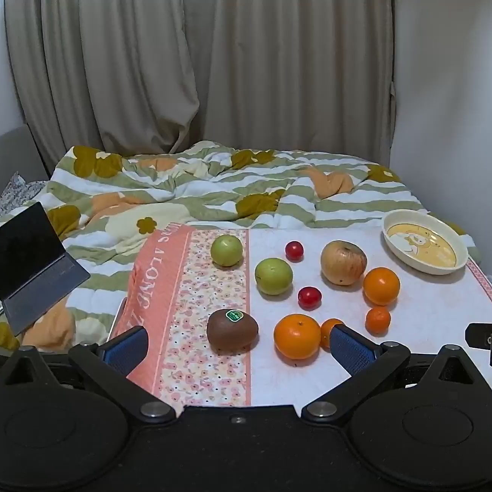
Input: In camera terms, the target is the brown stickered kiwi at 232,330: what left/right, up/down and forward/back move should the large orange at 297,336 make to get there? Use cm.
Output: left 7.4, up 0.4 and forward 1.7
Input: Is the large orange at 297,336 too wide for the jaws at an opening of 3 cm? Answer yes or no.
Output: yes
